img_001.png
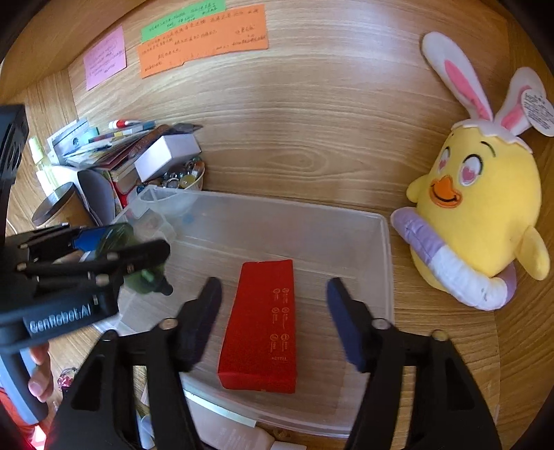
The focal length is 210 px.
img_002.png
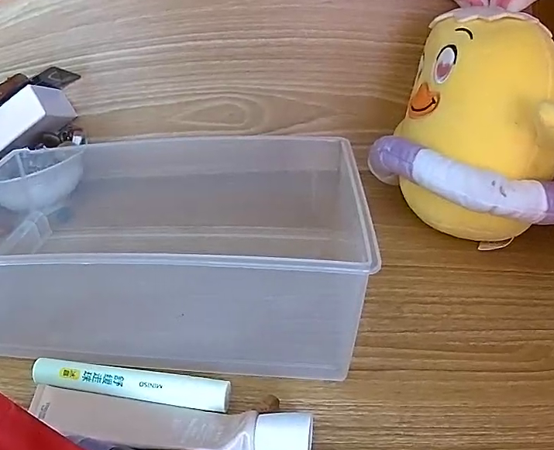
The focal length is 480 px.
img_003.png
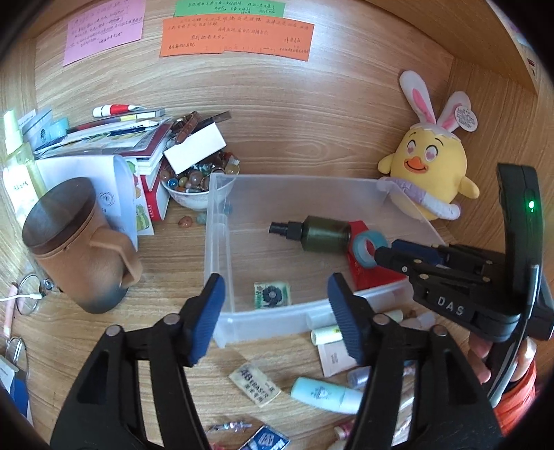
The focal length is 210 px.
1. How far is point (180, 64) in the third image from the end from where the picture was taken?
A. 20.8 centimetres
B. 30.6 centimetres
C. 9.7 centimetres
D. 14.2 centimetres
A
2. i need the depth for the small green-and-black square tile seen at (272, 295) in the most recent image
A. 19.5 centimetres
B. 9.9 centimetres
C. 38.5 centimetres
A
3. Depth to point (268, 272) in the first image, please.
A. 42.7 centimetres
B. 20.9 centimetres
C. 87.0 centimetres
B
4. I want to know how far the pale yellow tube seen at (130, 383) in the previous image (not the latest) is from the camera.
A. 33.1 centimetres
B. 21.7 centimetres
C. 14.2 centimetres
B
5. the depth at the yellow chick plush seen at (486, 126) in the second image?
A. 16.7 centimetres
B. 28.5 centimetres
B
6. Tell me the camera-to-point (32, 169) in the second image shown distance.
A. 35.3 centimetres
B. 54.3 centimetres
A
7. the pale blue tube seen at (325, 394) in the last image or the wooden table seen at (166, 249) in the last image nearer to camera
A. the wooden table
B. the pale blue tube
B
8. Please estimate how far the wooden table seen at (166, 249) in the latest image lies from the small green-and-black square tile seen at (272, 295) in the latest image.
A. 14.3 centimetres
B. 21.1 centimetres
A
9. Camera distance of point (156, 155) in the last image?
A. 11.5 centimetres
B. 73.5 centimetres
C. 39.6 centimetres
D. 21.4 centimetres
D
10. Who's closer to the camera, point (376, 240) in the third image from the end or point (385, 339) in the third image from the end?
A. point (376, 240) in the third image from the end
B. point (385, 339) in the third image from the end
B
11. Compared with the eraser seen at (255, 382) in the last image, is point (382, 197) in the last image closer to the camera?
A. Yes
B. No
B
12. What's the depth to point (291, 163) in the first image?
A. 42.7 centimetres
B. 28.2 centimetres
B
